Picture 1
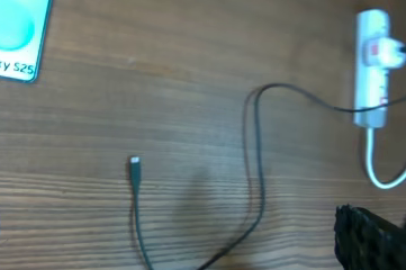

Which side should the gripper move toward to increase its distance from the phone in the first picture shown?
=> right
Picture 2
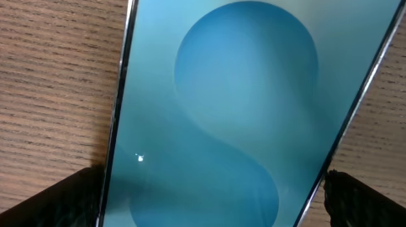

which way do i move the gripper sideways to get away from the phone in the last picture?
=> left
